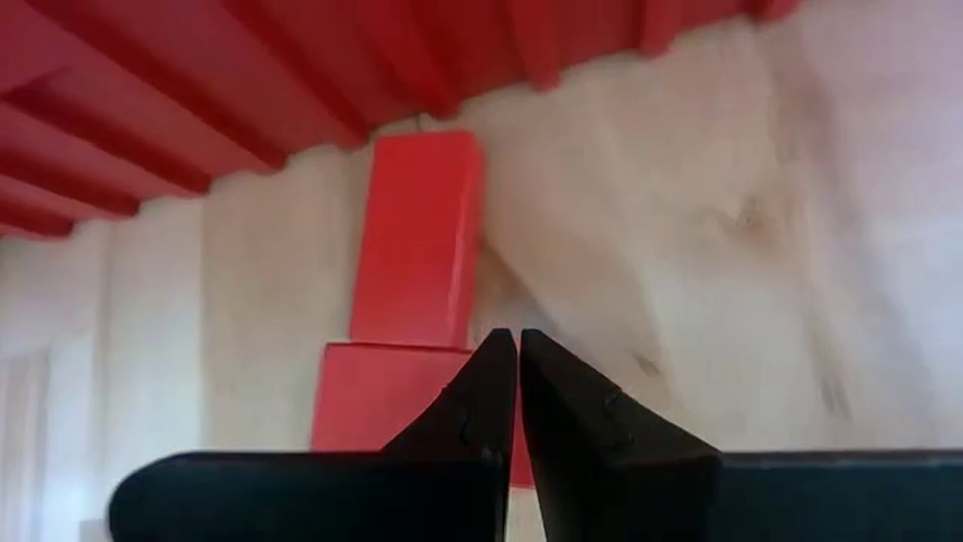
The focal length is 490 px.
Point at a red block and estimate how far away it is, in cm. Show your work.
Location: (419, 246)
Opposite edges: (407, 344), (433, 132)
Span in the image = sqrt((433 - 407)^2 + (344 - 132)^2) = 214 px
True span: about 5.9 cm
Depth = focal length * true span / span in the image = 490 * 5.9 / 214 = 13.5 cm
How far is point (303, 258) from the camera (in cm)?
15.7
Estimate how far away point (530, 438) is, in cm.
9.0
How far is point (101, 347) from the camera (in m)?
0.171
